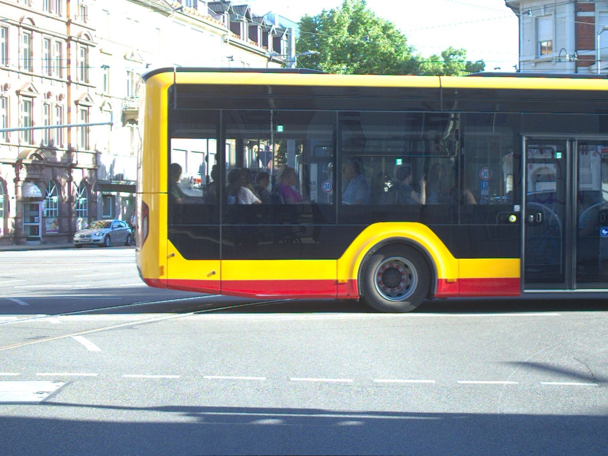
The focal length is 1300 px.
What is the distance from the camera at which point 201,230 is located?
660 inches

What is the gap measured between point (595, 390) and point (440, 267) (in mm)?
6703

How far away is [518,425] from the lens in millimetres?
8998

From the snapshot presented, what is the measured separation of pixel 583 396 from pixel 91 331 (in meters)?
6.23

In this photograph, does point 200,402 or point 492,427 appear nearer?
point 492,427

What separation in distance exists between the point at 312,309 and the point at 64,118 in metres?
55.9

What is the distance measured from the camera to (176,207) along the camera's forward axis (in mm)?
16733

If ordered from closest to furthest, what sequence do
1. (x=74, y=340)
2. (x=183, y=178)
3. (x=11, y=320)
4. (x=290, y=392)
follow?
(x=290, y=392) < (x=74, y=340) < (x=11, y=320) < (x=183, y=178)

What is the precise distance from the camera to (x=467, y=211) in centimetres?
1734

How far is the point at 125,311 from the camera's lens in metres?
17.4

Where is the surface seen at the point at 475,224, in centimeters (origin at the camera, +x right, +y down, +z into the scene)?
(229, -5, 1738)

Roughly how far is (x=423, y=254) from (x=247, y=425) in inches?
345

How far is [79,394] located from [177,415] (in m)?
1.17

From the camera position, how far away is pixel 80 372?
11180mm

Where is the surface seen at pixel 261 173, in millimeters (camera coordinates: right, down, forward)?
(-577, -726, 17590)

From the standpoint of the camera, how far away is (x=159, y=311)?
1730cm

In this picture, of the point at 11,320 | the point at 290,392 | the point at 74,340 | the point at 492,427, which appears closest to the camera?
the point at 492,427

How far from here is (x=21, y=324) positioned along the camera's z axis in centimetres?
1537

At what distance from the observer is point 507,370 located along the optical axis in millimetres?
11909

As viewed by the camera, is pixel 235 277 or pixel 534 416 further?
pixel 235 277

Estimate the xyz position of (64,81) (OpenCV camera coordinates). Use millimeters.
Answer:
(-13178, -7990, 71494)

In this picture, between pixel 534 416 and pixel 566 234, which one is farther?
pixel 566 234

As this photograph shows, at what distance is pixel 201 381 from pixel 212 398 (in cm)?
86
